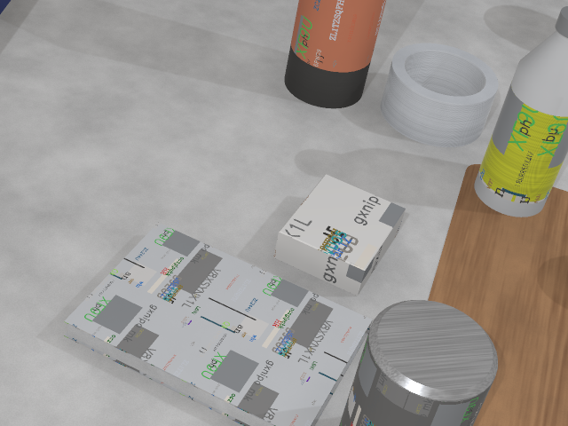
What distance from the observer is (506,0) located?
1129 millimetres

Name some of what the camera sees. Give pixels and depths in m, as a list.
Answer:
- book (220, 331): 0.658 m

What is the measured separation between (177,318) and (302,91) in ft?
1.034

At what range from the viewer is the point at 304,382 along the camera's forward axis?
636 mm

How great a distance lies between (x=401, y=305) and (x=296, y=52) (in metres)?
0.383

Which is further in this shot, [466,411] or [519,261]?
[519,261]

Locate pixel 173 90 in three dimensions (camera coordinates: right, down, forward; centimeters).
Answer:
(-10.0, -11.0, 88.7)

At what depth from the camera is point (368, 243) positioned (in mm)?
729

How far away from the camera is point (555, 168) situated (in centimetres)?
79.9

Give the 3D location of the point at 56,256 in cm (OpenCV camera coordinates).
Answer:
(-16.4, 3.1, 70.8)

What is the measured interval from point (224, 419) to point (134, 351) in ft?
0.240

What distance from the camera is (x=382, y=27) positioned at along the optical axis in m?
1.035

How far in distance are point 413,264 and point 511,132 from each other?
13.4 cm

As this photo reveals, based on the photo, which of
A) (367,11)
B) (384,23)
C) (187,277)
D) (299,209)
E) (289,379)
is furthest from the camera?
(384,23)

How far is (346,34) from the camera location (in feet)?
2.803

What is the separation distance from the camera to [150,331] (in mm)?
648

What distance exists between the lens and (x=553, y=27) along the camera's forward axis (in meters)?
1.096

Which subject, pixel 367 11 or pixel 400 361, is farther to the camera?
pixel 367 11
